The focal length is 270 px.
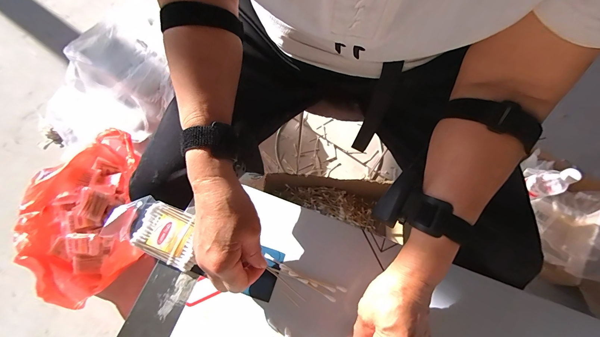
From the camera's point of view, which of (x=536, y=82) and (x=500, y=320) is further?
(x=500, y=320)

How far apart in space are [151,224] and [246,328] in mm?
170

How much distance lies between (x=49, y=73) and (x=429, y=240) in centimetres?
136.7

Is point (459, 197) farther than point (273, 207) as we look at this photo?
No

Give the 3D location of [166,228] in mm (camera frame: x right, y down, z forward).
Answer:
(-166, 75, 338)

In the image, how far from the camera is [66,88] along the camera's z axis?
2.684 feet

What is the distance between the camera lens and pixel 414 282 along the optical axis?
26.0cm

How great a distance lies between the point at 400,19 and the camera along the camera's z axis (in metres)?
0.20

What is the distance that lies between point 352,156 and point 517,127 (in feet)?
2.14

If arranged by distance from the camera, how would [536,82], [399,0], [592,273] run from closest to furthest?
[399,0], [536,82], [592,273]

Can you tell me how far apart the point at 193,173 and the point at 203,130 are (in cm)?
4.4

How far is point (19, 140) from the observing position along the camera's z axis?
90.3 centimetres

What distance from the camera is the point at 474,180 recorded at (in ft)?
0.83

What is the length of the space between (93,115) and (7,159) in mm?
310

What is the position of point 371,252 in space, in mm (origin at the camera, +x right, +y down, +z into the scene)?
(92, 108, 348)

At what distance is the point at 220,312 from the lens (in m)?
0.32

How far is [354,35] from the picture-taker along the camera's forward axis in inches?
8.46

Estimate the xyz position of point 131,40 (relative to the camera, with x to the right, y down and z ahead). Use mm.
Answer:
(-443, -339, 719)

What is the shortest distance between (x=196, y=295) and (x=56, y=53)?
4.106ft

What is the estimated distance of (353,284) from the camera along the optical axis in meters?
0.33

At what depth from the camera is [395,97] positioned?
1.207 ft

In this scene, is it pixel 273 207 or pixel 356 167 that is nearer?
pixel 273 207

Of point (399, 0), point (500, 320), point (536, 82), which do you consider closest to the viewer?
point (399, 0)
